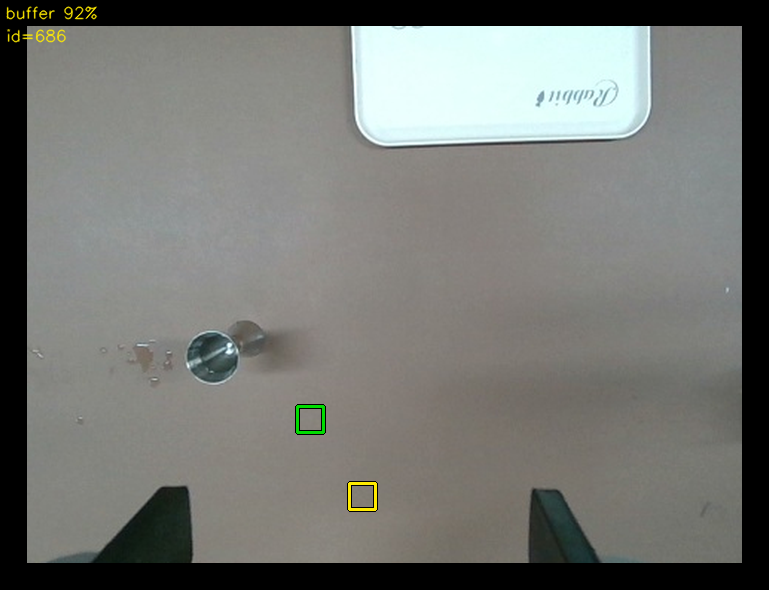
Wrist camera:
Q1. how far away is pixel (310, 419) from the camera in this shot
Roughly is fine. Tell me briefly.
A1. Roughly 632 mm.

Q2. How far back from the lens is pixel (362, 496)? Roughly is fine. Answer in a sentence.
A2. It's about 637 mm away.

